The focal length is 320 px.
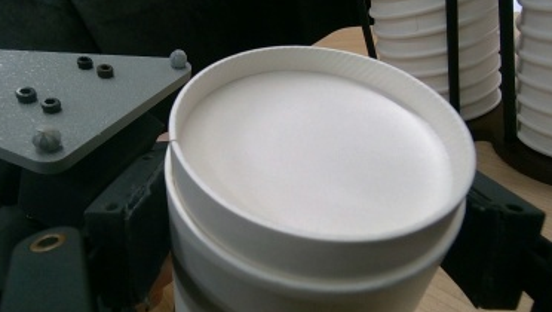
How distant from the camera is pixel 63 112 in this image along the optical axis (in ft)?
0.247

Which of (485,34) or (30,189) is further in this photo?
(485,34)

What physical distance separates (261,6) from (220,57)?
279mm

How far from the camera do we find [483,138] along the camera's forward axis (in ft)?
0.790

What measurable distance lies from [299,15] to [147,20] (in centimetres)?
64.3

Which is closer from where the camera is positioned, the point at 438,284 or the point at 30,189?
the point at 30,189

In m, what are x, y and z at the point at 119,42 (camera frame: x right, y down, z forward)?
(-0.516, -0.374, 1.034)

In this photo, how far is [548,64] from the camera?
0.170m

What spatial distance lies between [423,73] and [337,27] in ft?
4.461

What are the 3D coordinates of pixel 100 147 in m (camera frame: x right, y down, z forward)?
(-0.049, -0.002, 0.088)

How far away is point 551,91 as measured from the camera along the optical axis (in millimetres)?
175

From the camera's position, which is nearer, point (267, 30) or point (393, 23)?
point (393, 23)

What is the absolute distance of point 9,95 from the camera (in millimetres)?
75

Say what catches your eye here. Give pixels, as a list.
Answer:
- paper cups (316, 193)

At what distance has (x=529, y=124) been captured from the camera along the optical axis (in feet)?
0.649

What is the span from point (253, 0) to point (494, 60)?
120.0cm

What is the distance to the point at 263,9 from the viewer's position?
4.278ft

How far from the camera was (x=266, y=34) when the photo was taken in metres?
1.338
